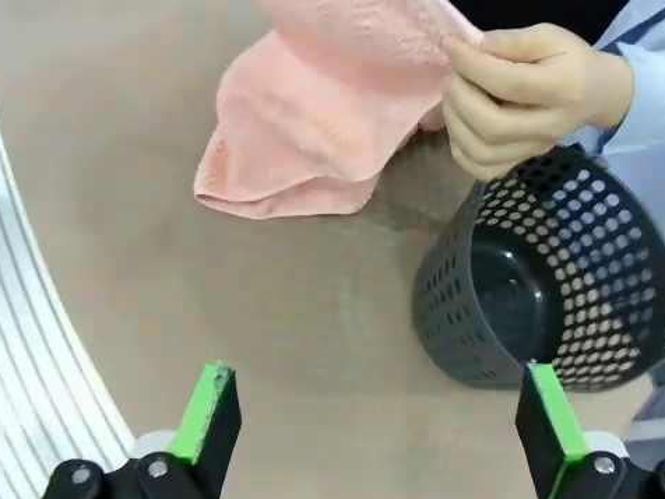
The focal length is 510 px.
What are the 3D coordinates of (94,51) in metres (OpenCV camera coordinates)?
(-0.337, -0.272, 0.616)

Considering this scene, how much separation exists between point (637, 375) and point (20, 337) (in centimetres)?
74.1

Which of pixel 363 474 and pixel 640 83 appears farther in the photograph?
pixel 363 474

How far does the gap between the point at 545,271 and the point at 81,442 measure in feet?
2.114

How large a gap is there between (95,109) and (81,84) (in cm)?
5.0

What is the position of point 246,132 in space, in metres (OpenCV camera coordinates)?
(-0.102, -0.137, 0.580)

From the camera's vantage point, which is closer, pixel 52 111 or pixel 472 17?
pixel 52 111

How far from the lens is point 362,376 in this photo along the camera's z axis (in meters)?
0.546

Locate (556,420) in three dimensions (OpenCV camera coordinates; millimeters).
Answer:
(53, 41, 107)

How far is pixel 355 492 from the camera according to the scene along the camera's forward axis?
500mm

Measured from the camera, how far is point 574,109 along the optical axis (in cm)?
29.4

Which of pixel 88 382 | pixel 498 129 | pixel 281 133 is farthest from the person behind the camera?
pixel 88 382

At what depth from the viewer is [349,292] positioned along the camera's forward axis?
1.890 feet

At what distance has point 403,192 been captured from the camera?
2.083 ft

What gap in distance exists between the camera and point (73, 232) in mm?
531

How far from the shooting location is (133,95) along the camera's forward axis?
605mm

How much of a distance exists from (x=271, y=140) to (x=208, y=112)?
10.7cm

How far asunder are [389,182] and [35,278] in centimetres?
51.3

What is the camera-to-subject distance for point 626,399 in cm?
60.6

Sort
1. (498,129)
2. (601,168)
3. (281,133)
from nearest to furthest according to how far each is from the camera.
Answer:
(498,129)
(601,168)
(281,133)

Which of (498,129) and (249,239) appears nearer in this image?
(498,129)

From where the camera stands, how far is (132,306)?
51.9 centimetres

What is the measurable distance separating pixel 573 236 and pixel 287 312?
13.52 inches
